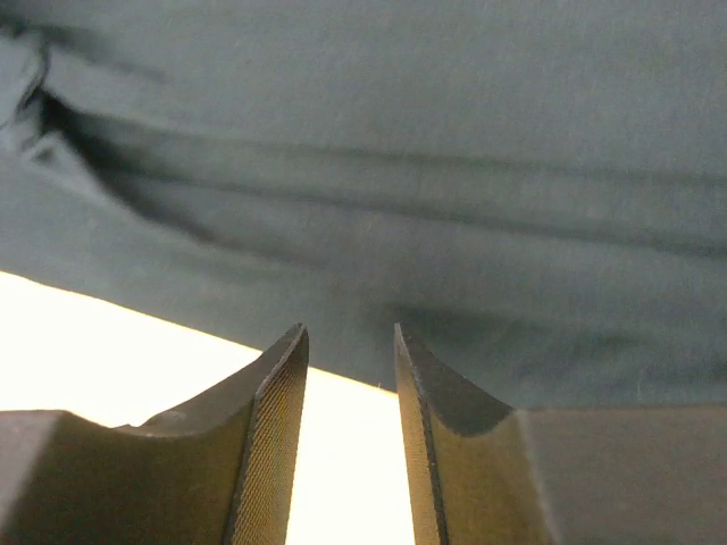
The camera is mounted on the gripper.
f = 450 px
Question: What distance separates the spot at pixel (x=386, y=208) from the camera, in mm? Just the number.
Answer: 176

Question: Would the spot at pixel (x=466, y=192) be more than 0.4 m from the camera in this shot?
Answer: No.

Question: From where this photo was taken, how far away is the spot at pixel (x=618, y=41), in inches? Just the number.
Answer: 5.4

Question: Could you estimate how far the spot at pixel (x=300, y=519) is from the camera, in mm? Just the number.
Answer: 226

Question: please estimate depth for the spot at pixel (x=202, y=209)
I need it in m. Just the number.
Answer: 0.204

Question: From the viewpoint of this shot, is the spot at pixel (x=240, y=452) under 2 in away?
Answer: No.

